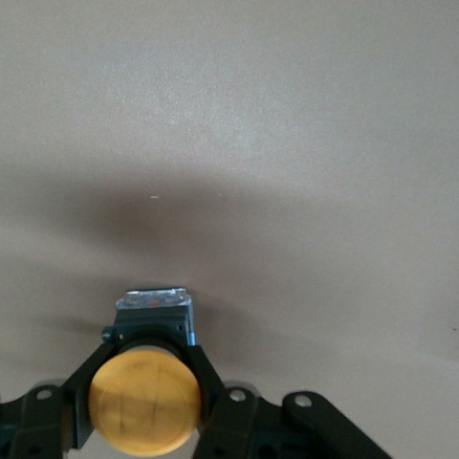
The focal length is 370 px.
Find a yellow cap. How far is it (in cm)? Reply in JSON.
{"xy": [143, 399], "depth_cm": 12.1}
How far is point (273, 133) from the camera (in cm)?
18.4
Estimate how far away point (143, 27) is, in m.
0.176
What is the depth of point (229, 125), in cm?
18.3
